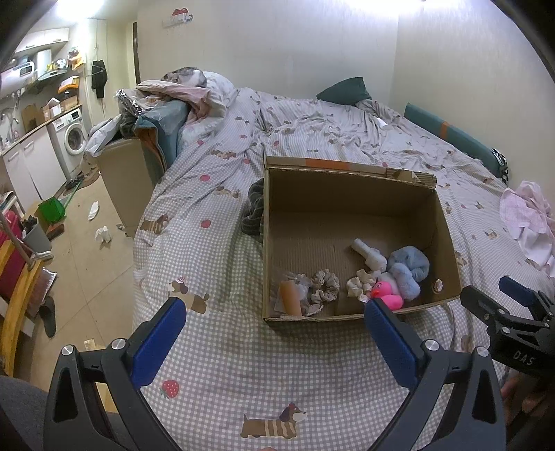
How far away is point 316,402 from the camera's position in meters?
0.198

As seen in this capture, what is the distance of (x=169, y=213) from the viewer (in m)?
0.436

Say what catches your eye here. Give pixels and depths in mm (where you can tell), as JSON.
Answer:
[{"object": "tube", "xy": [290, 297], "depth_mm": 273}, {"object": "checked bed", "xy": [215, 347], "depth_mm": 241}, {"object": "floor", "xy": [87, 250]}, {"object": "open brown cardboard box", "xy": [350, 194], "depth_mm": 313}]

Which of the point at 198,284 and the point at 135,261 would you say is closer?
the point at 198,284

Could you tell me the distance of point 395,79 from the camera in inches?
51.33

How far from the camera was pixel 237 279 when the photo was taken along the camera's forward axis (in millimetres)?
320

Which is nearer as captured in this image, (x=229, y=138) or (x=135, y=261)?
(x=135, y=261)

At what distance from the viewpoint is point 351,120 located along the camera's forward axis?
1154 mm

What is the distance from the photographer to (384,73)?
1282mm

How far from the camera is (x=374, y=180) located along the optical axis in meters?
0.280

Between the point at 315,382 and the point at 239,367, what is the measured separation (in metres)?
0.096

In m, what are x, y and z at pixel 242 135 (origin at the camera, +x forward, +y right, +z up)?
(0.683, -0.115, 0.353)

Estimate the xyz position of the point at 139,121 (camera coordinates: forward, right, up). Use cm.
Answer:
(37.0, -31.5, 26.5)

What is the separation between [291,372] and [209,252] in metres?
0.232

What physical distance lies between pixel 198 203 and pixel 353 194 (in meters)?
0.331

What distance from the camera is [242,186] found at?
20.53 inches

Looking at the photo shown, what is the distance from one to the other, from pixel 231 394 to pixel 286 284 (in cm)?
16.2

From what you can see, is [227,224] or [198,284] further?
[227,224]
